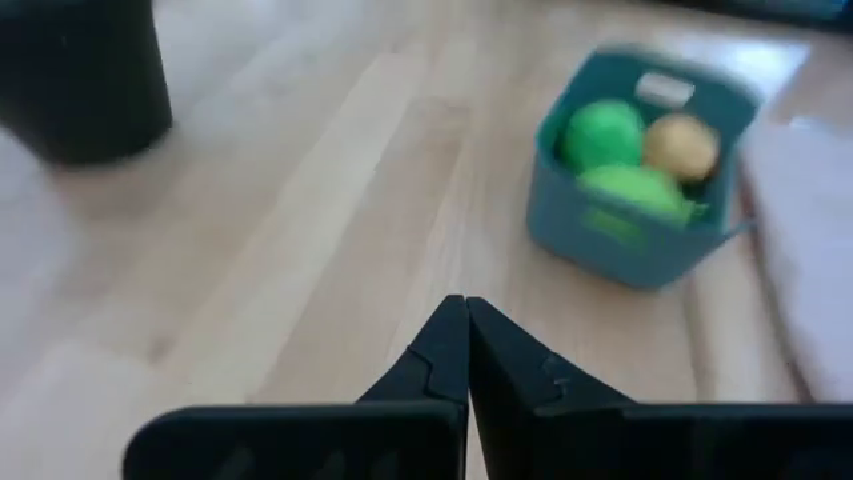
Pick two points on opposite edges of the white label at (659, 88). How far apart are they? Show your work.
True size ≈ 3.3 cm
Opposite edges: (637, 81), (688, 99)
Size in pixels = √((688 - 637)² + (99 - 81)²) = 54 px
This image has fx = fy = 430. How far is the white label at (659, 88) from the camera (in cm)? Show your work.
Distance = focal length × true size / size in pixels = 430 × 3.3 / 54 = 26.3 cm
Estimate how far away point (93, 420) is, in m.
0.167
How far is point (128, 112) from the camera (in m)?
0.243
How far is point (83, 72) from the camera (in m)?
0.209
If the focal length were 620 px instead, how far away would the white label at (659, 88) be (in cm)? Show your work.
Distance = focal length × true size / size in pixels = 620 × 3.3 / 54 = 37.9 cm
